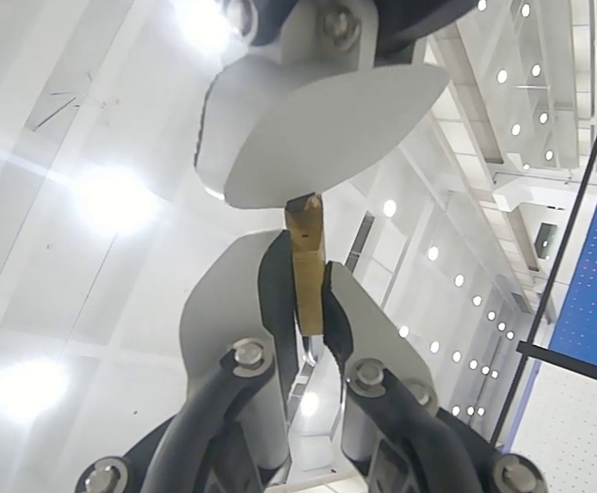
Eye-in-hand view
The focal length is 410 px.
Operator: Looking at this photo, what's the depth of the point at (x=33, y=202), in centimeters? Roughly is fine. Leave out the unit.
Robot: 273
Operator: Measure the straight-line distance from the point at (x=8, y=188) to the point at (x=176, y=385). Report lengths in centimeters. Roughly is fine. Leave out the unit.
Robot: 227
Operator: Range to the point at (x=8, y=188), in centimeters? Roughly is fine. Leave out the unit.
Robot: 265
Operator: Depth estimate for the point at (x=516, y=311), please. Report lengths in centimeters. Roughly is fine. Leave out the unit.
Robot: 776
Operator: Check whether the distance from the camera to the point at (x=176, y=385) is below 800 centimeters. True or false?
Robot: true
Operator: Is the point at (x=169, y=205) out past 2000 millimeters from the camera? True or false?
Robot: true
